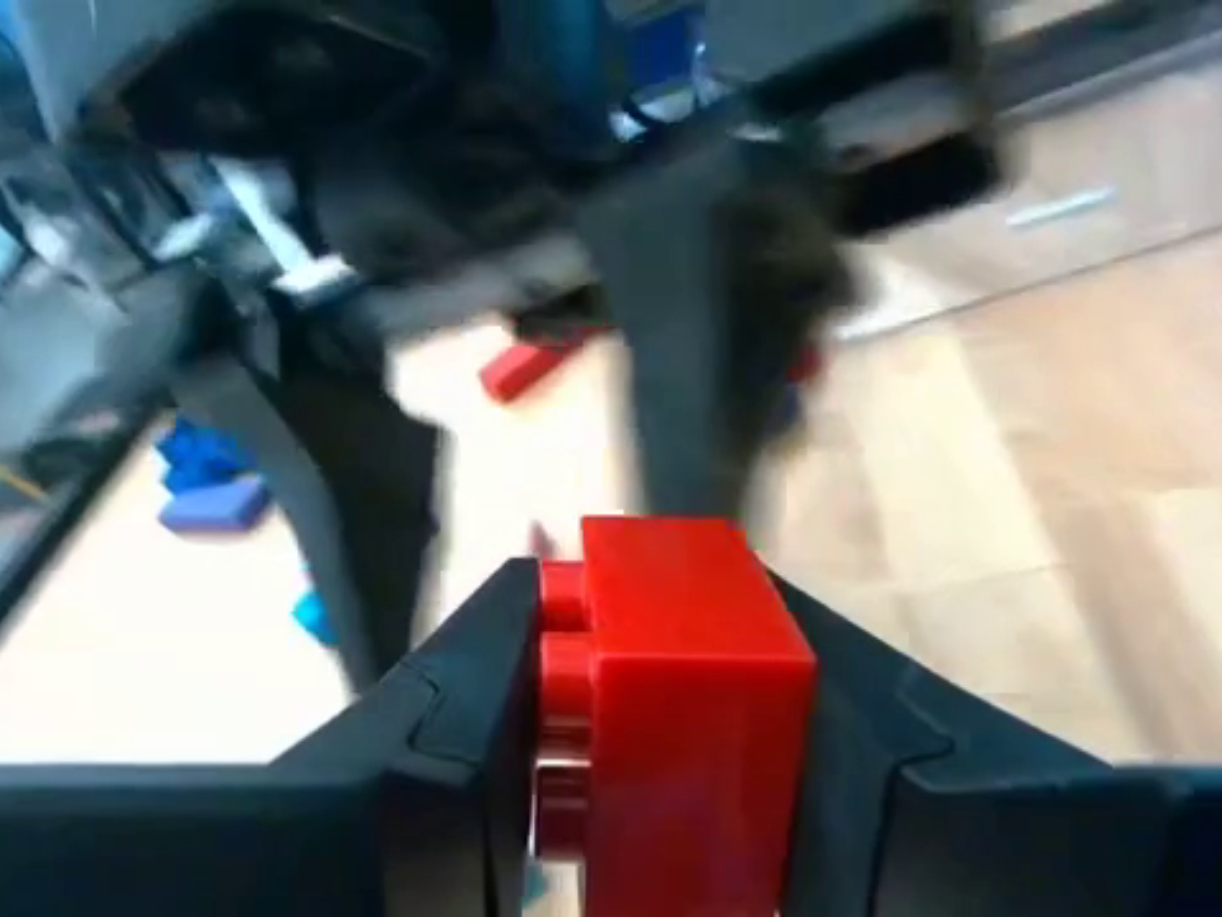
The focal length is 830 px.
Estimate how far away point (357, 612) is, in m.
0.166
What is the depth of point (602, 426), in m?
0.398
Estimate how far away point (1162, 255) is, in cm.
32.9
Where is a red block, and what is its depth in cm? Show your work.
Location: (681, 666)
Edges: (540, 715), (807, 721)
Span in pixels = √((807 − 540)² + (721 − 715)²) = 267 px
True span ≈ 2.4 cm
Depth = focal length × true span ÷ span in pixels = 830 × 2.4 ÷ 267 = 7.5 cm
